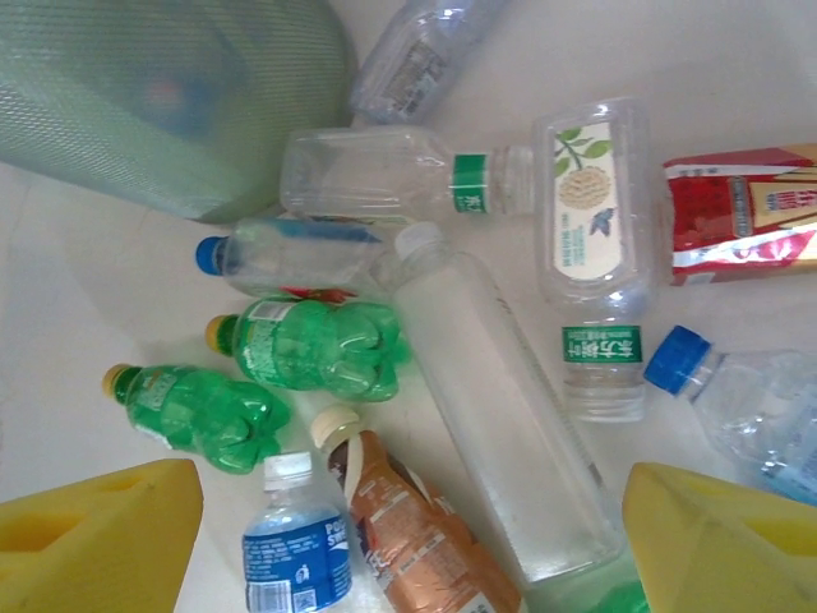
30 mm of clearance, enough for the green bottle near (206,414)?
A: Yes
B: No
B: No
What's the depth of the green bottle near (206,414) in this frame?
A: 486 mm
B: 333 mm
B: 333 mm
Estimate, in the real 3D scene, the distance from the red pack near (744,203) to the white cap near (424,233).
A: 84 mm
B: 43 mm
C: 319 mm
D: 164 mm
D: 164 mm
